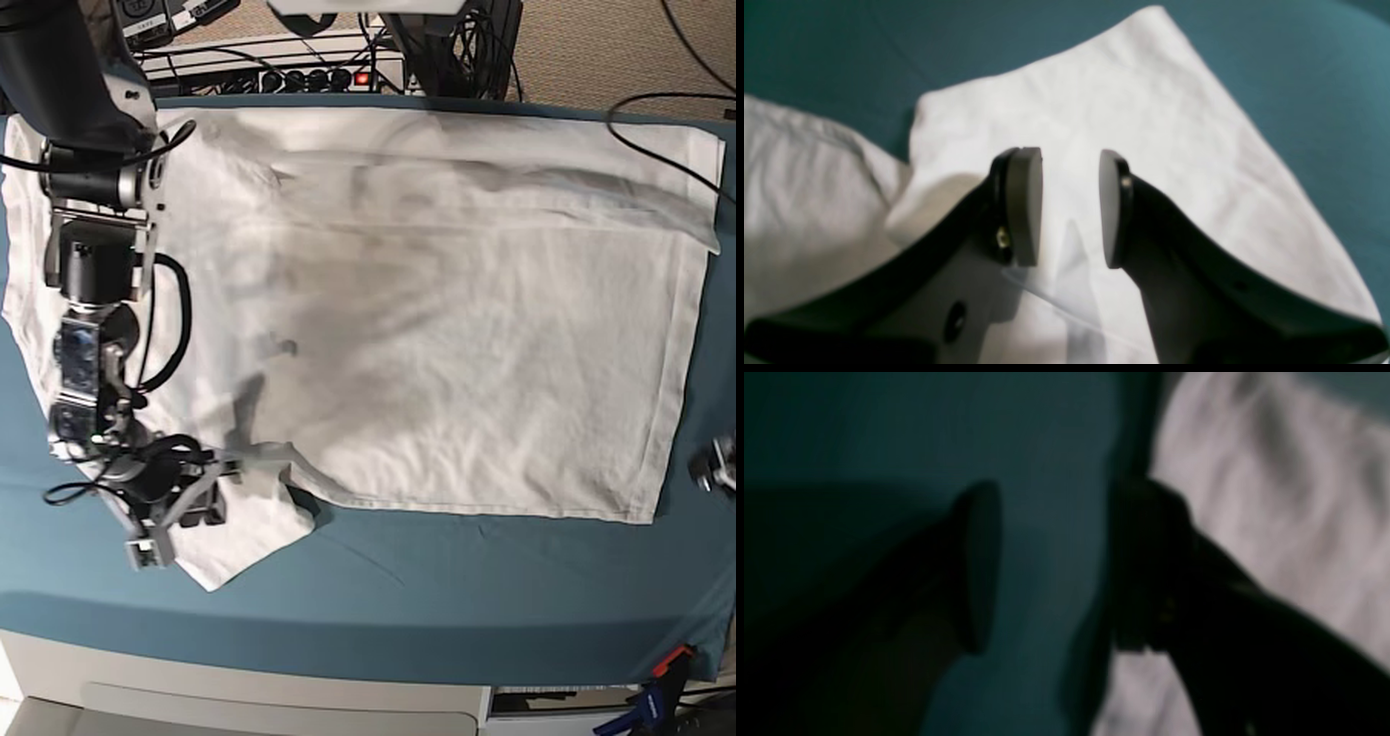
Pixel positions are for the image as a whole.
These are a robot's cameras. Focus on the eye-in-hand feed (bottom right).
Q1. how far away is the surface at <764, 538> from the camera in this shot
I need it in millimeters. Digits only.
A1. 104

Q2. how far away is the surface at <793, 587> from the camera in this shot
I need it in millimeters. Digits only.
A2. 108

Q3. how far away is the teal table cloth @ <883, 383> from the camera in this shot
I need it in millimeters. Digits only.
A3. 110

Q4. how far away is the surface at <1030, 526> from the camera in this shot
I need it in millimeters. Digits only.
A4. 136

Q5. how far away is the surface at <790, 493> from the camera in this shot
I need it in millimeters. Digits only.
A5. 105

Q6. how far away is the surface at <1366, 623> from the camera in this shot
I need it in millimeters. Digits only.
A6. 234

